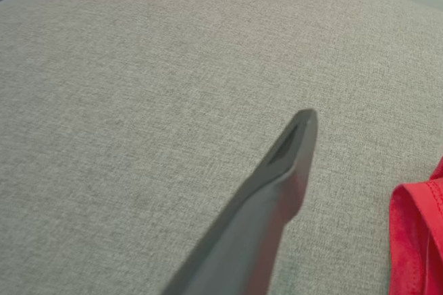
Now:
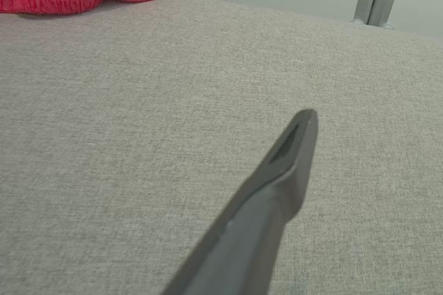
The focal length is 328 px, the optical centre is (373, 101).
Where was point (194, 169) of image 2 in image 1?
[381, 117]
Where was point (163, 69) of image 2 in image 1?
[345, 36]
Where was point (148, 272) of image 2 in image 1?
[358, 184]
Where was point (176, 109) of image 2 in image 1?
[360, 68]
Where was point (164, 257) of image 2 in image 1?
[367, 176]
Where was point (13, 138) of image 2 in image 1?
[251, 68]
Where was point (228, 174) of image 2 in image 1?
[405, 126]
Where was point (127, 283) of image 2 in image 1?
[345, 188]
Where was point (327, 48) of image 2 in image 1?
out of view
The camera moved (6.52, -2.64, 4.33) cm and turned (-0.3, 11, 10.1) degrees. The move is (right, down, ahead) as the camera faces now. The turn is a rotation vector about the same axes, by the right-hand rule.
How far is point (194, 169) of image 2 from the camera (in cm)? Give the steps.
Match in image 1: (381, 117)
Lens distortion: small
Corrected for the turn = (381, 117) rotated by (0.3, -11, -10.1) degrees = (320, 119)
Parallax in x = 320 - 194 = 126 px
Pixels from centre = 320 - 373 = -53 px
Depth = (focal length * move right - pixels from centre * move ahead) / parallax = (328 * 6.52 - (-53) * 4.33) / 126 = (2138.56 - (-229.49)) / 126 = 2368.05 / 126 = 18.8 cm
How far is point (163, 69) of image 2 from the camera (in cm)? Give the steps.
Match in image 1: (345, 36)
Lens distortion: small
Corrected for the turn = (345, 36) rotated by (0.3, -11, -10.1) degrees = (268, 43)
Parallax in x = 268 - 163 = 105 px
Pixels from centre = 268 - 373 = -105 px
Depth = (focal length * move right - pixels from centre * move ahead) / parallax = (328 * 6.52 - (-105) * 4.33) / 105 = (2138.56 - (-454.65)) / 105 = 2593.21 / 105 = 24.7 cm
